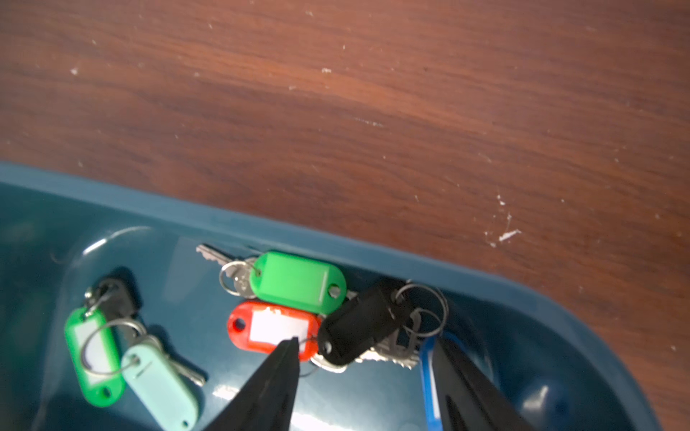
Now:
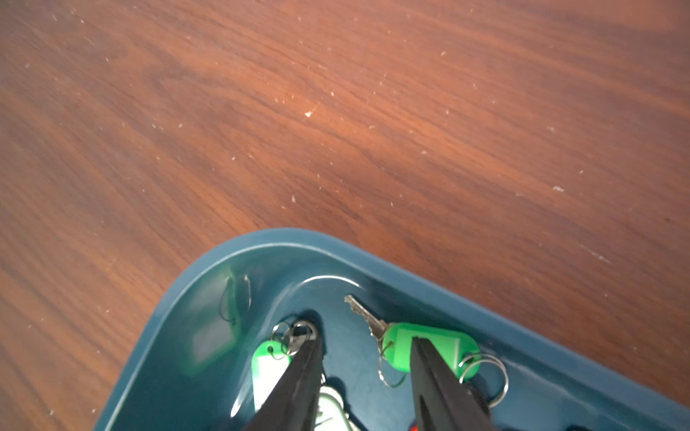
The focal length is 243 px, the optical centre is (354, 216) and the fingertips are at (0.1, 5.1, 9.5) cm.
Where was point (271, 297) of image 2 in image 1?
[69, 265]
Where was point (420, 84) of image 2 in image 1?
[178, 5]
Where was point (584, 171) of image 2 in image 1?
[346, 45]
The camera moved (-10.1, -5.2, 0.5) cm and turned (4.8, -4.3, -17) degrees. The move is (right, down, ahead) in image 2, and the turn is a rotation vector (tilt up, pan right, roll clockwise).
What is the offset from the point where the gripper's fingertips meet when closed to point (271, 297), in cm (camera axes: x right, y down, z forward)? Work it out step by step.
Match in image 1: (69, 265)
Lens distortion: small
Without the rotation = (69, 265) rotated by (-4.8, 4.3, 17) degrees = (103, 204)
Shift in x = 103 - 271 = -168 px
Pixels from centre = 103 - 354 = -251 px
Depth = (focal length * move right - pixels from centre * move ahead) / shift = (243 * (-10.1) - (-251) * 0.5) / (-168) = (-2454.3 - (-125.5)) / (-168) = -2328.8 / (-168) = 13.9 cm
Right of the camera ~ -4.8 cm
Down from the camera ~ 4.3 cm
From the fingertips = (right, down, depth) - fingertips = (-4.8, 4.3, 13.9) - (0.1, 5.1, 9.5) = (-4.9, -0.8, 4.4) cm
Would closing now pinch that exact spot? no
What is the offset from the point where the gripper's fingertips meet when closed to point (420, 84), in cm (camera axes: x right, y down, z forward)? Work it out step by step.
Match in image 1: (178, 5)
Lens distortion: small
Without the rotation = (178, 5) rotated by (-4.8, 4.3, 17) degrees = (273, 11)
Shift in x = 273 - 420 = -147 px
Pixels from centre = 273 - 354 = -81 px
Depth = (focal length * move right - pixels from centre * move ahead) / shift = (243 * (-10.1) - (-81) * 0.5) / (-147) = (-2454.3 - (-40.5)) / (-147) = -2413.8 / (-147) = 16.4 cm
Right of the camera ~ 4.4 cm
Down from the camera ~ -8.3 cm
From the fingertips = (right, down, depth) - fingertips = (4.4, -8.3, 16.4) - (0.1, 5.1, 9.5) = (4.3, -13.4, 6.9) cm
Would closing now pinch that exact spot? no
